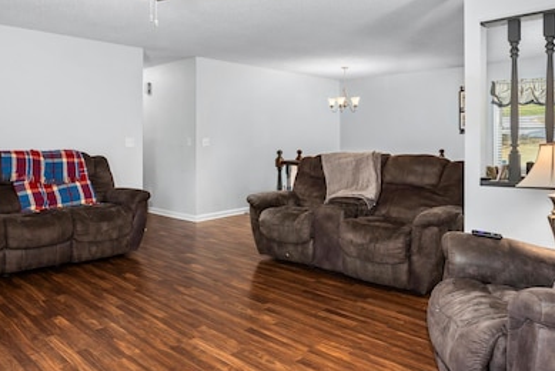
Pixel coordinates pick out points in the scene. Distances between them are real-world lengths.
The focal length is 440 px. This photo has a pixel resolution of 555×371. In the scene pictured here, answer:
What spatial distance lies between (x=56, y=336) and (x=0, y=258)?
1382 mm

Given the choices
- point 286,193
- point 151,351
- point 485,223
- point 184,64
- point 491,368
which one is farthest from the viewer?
point 184,64

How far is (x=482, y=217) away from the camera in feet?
10.4

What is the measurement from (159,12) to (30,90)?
1.78 meters

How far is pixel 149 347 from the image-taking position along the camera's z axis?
2490mm

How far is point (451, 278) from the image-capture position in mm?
2271

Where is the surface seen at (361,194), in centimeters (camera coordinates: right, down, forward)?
(78, 8, 423)

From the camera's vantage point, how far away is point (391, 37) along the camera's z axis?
518cm

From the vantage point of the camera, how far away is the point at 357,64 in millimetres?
6937

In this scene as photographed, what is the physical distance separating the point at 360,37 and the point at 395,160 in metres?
1.70

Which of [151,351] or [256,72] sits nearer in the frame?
[151,351]

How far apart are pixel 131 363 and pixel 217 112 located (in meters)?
4.45

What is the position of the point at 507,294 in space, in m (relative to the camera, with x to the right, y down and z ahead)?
(1.00, 0.47, 2.05)

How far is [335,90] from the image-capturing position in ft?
27.9

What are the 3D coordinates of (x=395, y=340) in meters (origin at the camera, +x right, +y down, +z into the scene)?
(0.68, 0.89, 2.68)

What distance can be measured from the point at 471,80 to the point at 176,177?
4.39 metres

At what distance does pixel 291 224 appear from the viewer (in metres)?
4.03

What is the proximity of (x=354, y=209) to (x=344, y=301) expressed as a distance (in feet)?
3.46

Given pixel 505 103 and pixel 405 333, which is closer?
pixel 405 333

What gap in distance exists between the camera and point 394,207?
4124 mm

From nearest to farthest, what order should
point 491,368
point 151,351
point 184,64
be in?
point 491,368 < point 151,351 < point 184,64

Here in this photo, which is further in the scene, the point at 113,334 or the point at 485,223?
the point at 485,223

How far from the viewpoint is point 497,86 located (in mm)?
7083
